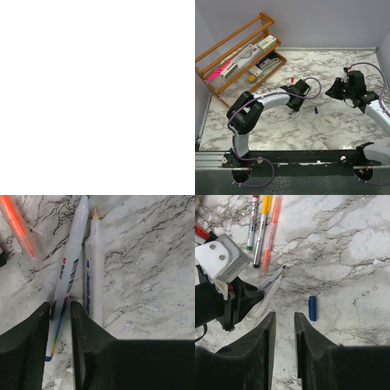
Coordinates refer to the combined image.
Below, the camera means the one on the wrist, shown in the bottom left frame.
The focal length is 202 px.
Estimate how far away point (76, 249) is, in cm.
12.7
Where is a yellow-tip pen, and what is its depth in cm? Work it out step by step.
Pixel: (95, 269)
Edges: (84, 266), (104, 266)
Apparent size = 104 - 84 = 20 px
Actual size: about 1.3 cm
Distance from the camera = focal length * actual size / apparent size = 202 * 1.3 / 20 = 13.1 cm
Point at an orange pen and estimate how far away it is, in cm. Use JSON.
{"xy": [10, 209], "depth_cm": 11.5}
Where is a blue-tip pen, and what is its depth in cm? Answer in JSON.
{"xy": [70, 260], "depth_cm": 13.0}
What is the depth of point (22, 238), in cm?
12.2
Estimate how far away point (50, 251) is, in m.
0.133
